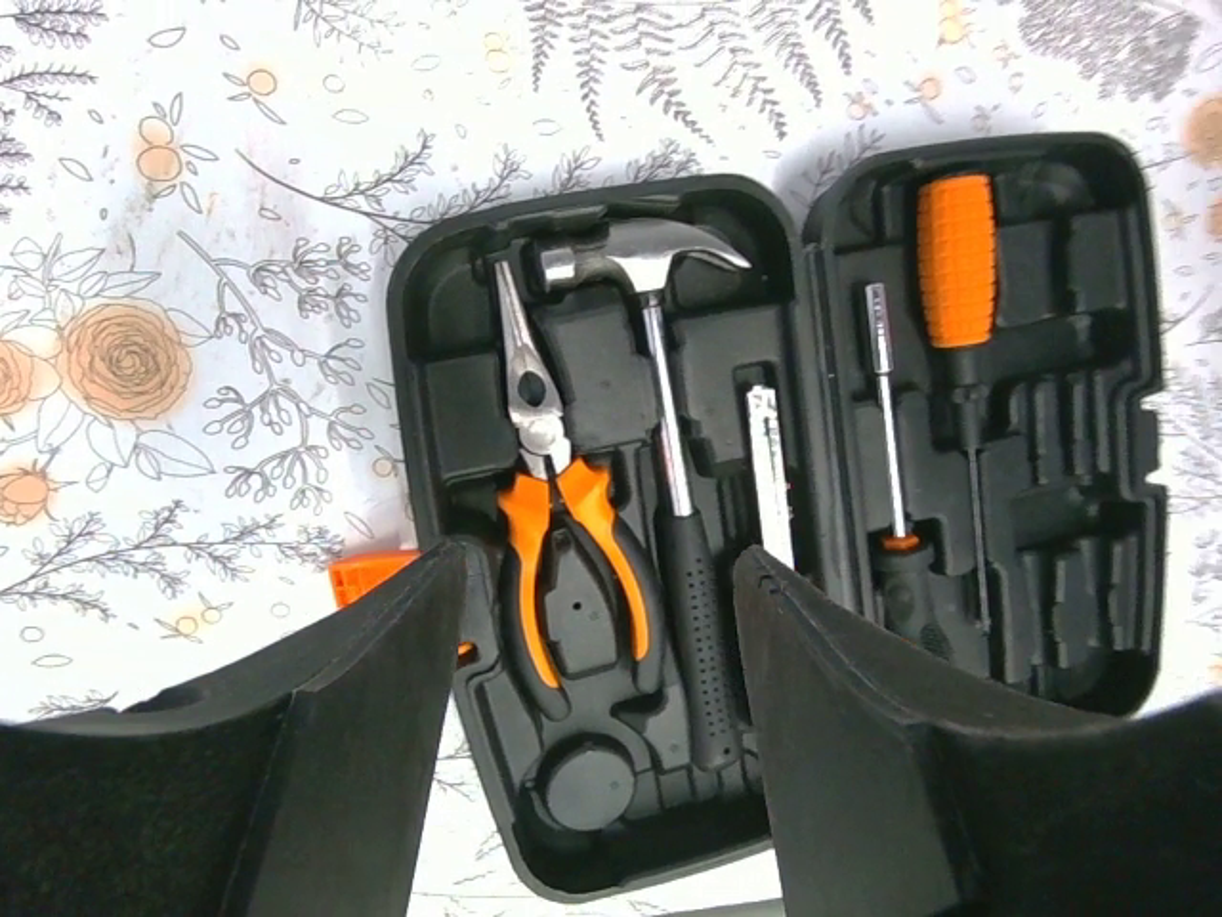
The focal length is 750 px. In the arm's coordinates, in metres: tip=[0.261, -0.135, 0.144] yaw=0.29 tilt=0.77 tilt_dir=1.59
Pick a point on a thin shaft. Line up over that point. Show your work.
Thin shaft: pixel (652, 304)
Where the gripper would land: (523, 479)
Gap right in the picture ≈ 0.045 m
Gap up in the picture ≈ 0.060 m
Picture right, in the arm's axes = (cos(yaw), sin(yaw)) = (cos(0.29), sin(0.29)) = (0.958, 0.286)
Picture up, in the arm's axes = (-sin(yaw), cos(yaw)) = (-0.286, 0.958)
Move = gap right × picture right + gap up × picture up = 0.045 × (0.958, 0.286) + 0.060 × (-0.286, 0.958) = (0.026, 0.070) m
Target = tip + move = (0.261, -0.135) + (0.026, 0.070) = (0.287, -0.065) m
Length of the move = √(0.026² + 0.070²) = 0.075 m
Lined up already (within 0.02 m)? 0.075 ≥ 0.02, so no
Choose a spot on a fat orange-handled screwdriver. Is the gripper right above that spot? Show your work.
Fat orange-handled screwdriver: pixel (957, 230)
Where the gripper would land: (523, 479)
Gap right in the picture ≈ 0.160 m
Gap up in the picture ≈ 0.088 m
Picture right, in the arm's axes = (cos(yaw), sin(yaw)) = (cos(0.29), sin(0.29)) = (0.958, 0.286)
Picture up, in the arm's axes = (-sin(yaw), cos(yaw)) = (-0.286, 0.958)
Move = gap right × picture right + gap up × picture up = 0.160 × (0.958, 0.286) + 0.088 × (-0.286, 0.958) = (0.128, 0.130) m
Target = tip + move = (0.261, -0.135) + (0.128, 0.130) = (0.389, -0.005) m
Length of the move = √(0.128² + 0.130²) = 0.182 m
Lined up (within 0.02 m)? 0.182 ≥ 0.02, so no
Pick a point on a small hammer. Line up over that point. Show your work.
Small hammer: pixel (631, 253)
Where the gripper would land: (523, 479)
Gap right in the picture ≈ 0.037 m
Gap up in the picture ≈ 0.076 m
Picture right, in the arm's axes = (cos(yaw), sin(yaw)) = (cos(0.29), sin(0.29)) = (0.958, 0.286)
Picture up, in the arm's axes = (-sin(yaw), cos(yaw)) = (-0.286, 0.958)
Move = gap right × picture right + gap up × picture up = 0.037 × (0.958, 0.286) + 0.076 × (-0.286, 0.958) = (0.014, 0.083) m
Target = tip + move = (0.261, -0.135) + (0.014, 0.083) = (0.275, -0.052) m
Length of the move = √(0.014² + 0.083²) = 0.084 m
Lined up already (within 0.02 m)? 0.084 ≥ 0.02, so no
